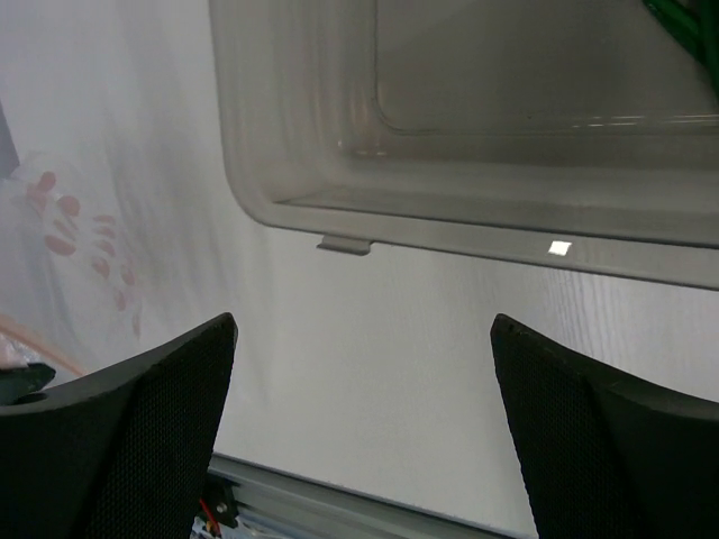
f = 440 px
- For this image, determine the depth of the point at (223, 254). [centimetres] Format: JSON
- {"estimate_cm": 49.6}
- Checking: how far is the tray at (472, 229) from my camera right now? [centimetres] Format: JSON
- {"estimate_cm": 21.3}
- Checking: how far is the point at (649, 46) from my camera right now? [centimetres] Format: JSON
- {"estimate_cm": 24.4}
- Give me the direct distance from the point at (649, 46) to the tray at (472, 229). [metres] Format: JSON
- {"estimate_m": 0.153}
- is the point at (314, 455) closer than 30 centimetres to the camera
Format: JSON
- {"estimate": false}
